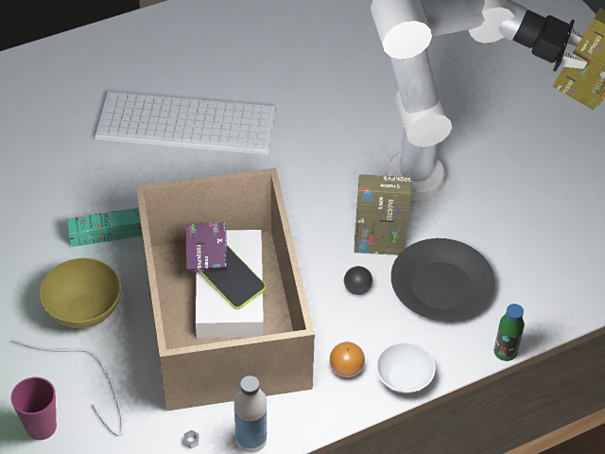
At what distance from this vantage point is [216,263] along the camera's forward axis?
7.879 ft

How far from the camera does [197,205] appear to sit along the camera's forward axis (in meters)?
2.474

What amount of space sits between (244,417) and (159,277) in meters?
0.422

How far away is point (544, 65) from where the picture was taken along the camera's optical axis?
9.456 feet

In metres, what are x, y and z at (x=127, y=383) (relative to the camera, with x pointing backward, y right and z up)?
(-2.348, -0.311, -0.277)

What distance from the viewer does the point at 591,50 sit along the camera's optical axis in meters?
2.453

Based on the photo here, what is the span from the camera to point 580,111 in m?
2.796

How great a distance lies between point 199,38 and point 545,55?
32.42 inches

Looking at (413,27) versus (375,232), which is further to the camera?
(375,232)

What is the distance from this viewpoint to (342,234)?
8.442 feet

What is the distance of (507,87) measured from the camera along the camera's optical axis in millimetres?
2838

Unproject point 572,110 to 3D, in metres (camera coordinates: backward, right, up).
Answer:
(-2.797, 0.570, 0.247)

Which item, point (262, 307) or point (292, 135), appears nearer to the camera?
point (262, 307)

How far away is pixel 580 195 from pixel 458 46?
1.573 ft

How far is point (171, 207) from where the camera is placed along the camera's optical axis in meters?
2.465

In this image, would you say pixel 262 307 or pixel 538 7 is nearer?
pixel 262 307

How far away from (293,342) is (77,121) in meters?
0.812
